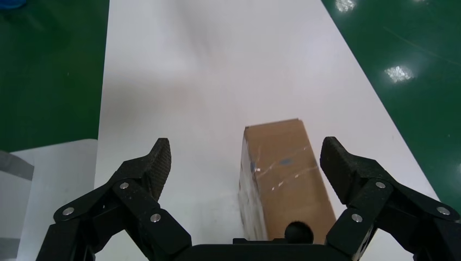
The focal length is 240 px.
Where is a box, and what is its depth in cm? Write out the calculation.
Position in the image: (282, 191)
Edges: (272, 123), (289, 223)
Size in the image = √((289 − 272)² + (223 − 123)²) = 101 px
Real size ≈ 7.6 cm
Distance = focal length × real size ÷ size in the image = 240 × 7.6 ÷ 101 = 18.1 cm
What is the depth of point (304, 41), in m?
0.528
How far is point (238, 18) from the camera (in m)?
0.572
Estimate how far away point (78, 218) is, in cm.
8.3
